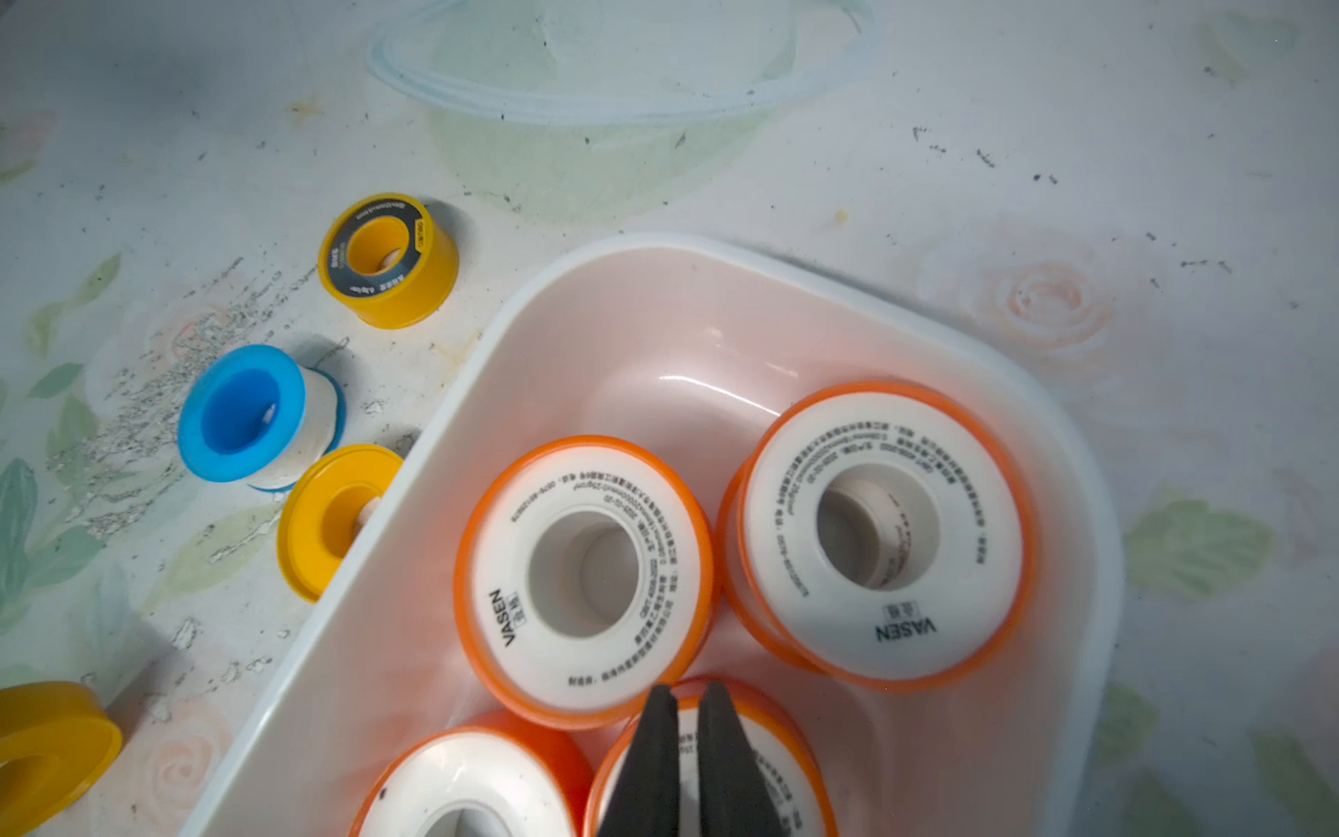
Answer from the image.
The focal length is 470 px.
Which side of the photo is the yellow spool at (388, 263) on, right or left?
Left.
For which would a laser rangefinder at the camera measure a longer light flight time: the sealing tape at (499, 777) or the yellow spool at (388, 263)?
The yellow spool.
If the photo is trimmed a little at a time from the top, which of the yellow spool at (388, 263) or the sealing tape at (499, 777) gets cut off first?
The yellow spool.
If a curtain were drawn across the photo starting from the left edge, would the yellow spool at (388, 263) be hidden before the centre is?
Yes.
